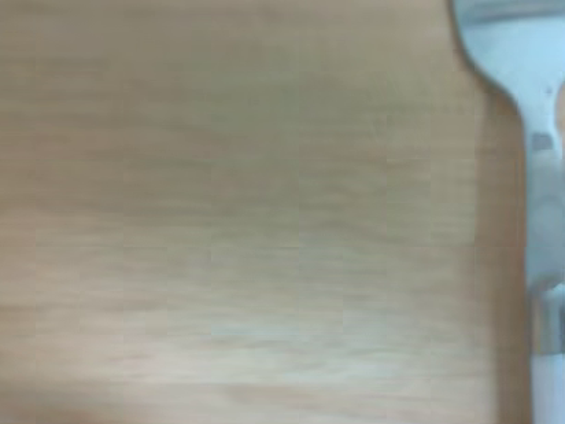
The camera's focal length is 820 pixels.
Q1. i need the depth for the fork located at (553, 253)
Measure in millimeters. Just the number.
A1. 158

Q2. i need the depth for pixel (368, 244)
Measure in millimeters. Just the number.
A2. 165

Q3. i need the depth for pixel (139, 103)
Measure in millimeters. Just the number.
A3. 172

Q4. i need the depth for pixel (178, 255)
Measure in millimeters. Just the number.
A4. 167

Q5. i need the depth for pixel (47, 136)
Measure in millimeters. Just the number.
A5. 172

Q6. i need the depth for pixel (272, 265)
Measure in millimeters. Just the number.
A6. 166

